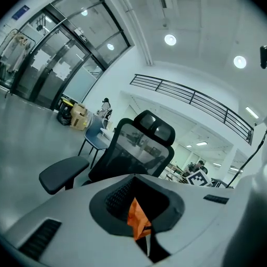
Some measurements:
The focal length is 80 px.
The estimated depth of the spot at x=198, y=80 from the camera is 8.4 ft.
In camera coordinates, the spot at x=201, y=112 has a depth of 7.2 ft.
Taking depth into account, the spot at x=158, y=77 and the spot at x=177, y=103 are 6.4 ft apart.
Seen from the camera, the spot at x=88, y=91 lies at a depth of 9.3 ft.
